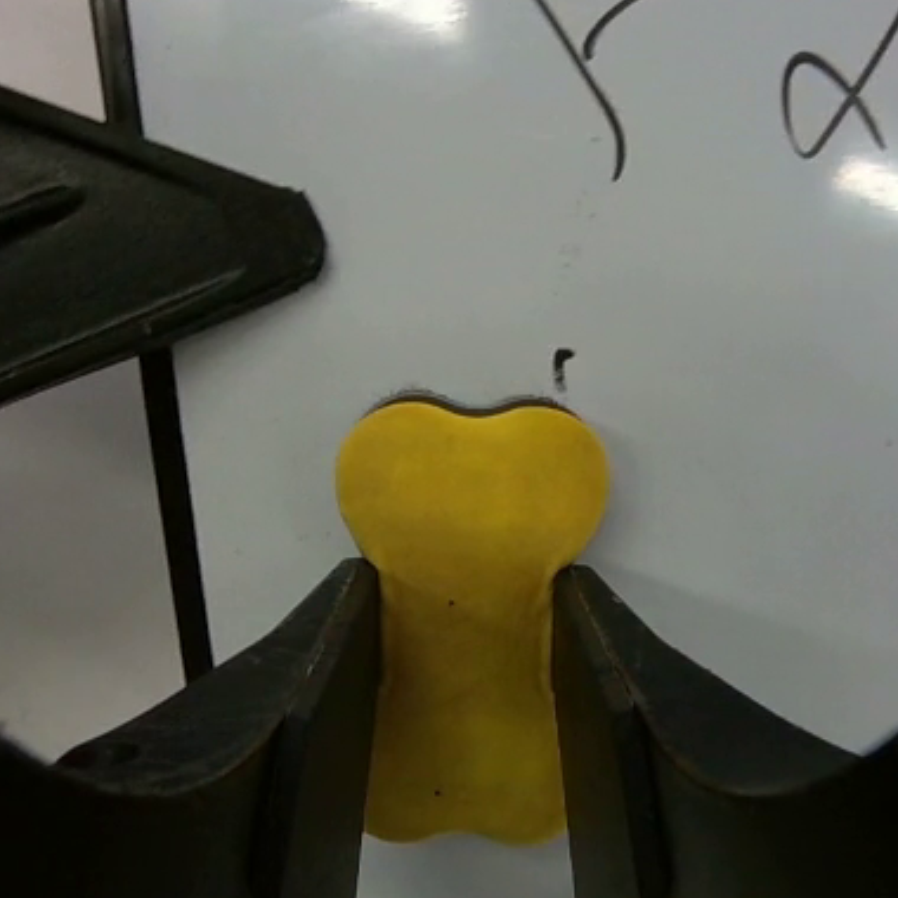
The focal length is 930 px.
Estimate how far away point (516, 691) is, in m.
0.140
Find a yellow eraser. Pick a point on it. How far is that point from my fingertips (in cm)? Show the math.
Where the fingertips would meet: at (449, 570), depth ≈ 14.9 cm
Yellow eraser: at (469, 504), depth ≈ 13.6 cm
Forward = object depth - fingertip depth = 13.6 - 14.9 = -1.3 cm
Right of the fingertips ≈ 0.3 cm
Down from the fingertips ≈ -1.1 cm
Straight-line distance = sqrt(forward^2 + right^2 + down^2) = sqrt((-1.3)^2 + 0.3^2 + (-1.1)^2) = 1.7 cm
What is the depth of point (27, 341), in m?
0.132
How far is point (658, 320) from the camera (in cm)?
14.0
